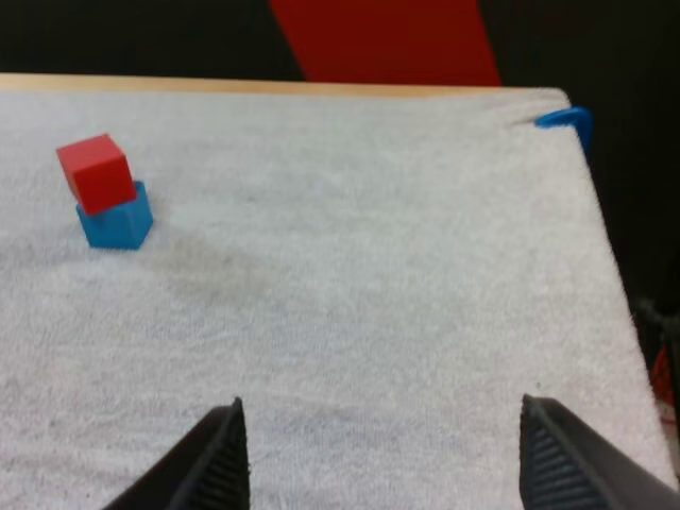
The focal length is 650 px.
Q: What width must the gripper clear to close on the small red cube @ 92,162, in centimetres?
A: Around 4.3 cm across.
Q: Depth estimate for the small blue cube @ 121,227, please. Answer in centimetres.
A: Its depth is about 50.3 cm.
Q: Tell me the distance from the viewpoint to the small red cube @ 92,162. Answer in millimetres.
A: The small red cube @ 92,162 sits about 472 mm away.
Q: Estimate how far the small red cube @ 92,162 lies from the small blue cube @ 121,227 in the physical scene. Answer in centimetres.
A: Around 5.7 cm.
